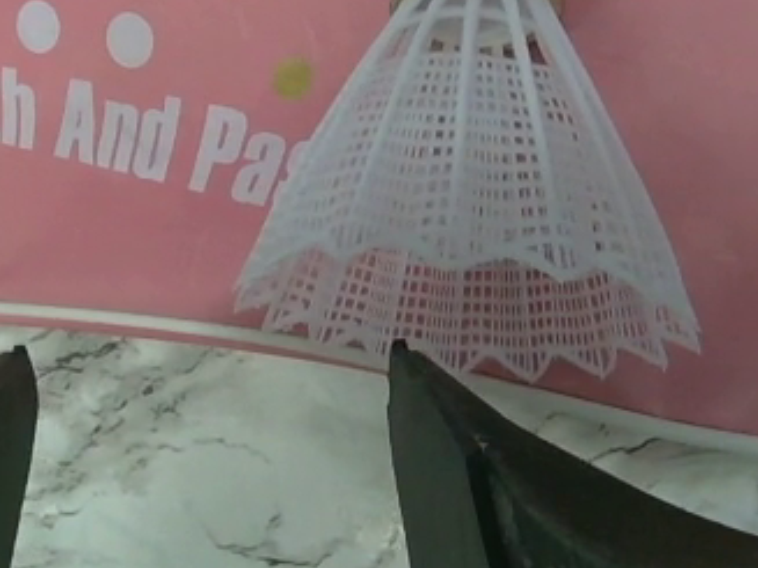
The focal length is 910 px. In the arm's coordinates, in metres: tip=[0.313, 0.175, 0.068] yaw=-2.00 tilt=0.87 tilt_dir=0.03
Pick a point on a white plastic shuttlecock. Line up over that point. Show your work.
White plastic shuttlecock: pixel (464, 216)
Going straight down, the gripper lands at: (292, 341)
Error right in the picture ≈ 0.044 m
Error up in the picture ≈ 0.028 m
Picture right, in the arm's axes = (cos(yaw), sin(yaw)) = (cos(-2.00), sin(-2.00)) = (-0.416, -0.909)
Picture up, in the arm's axes = (-sin(yaw), cos(yaw)) = (0.909, -0.416)
Move = error right * picture right + error up * picture up = 0.044 * (-0.416, -0.909) + 0.028 * (0.909, -0.416) = (0.007, -0.052) m
Target = tip + move = (0.313, 0.175) + (0.007, -0.052) = (0.320, 0.123) m
Distance to move = sqrt(0.007^2 + (-0.052)^2) = 0.052 m
Already lined up (within 0.02 m)? 0.052 >= 0.02, so no
